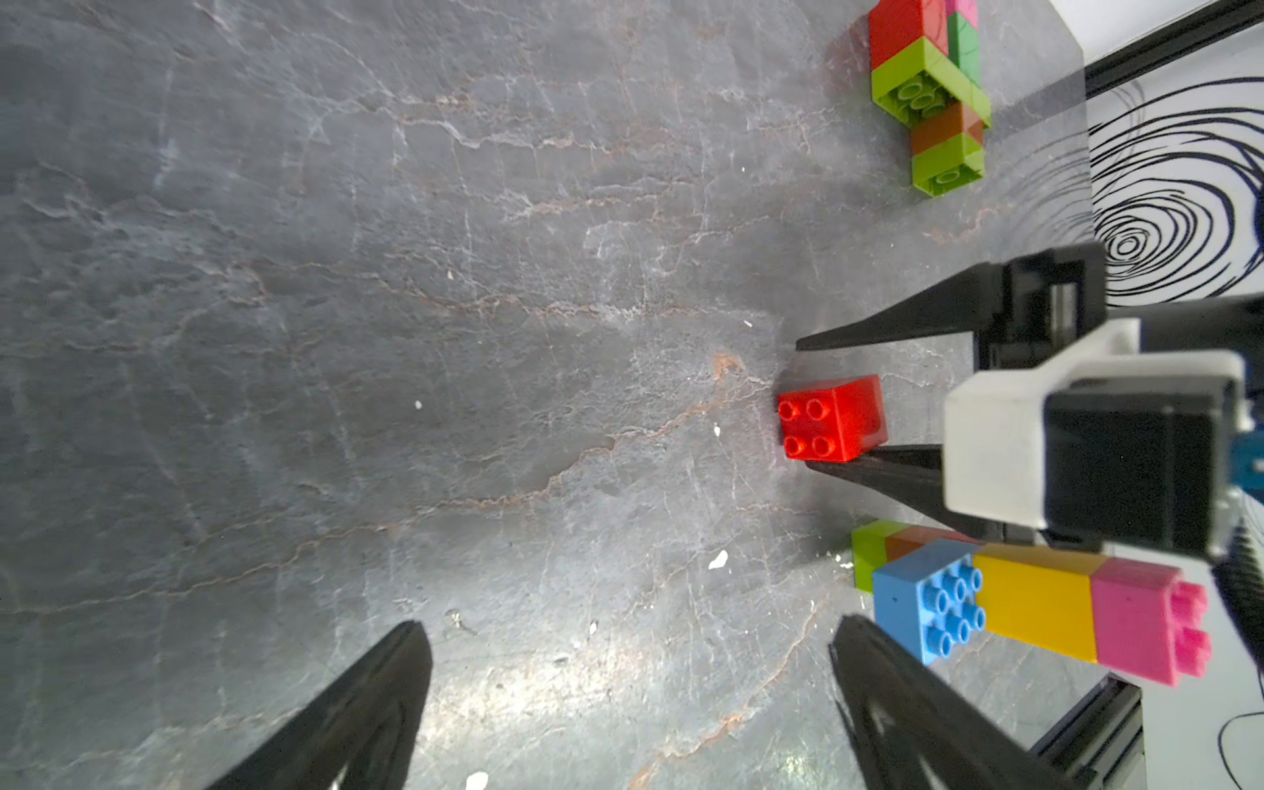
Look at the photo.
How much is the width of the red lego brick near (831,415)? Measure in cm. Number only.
5
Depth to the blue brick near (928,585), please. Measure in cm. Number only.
18
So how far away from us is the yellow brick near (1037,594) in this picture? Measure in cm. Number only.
18
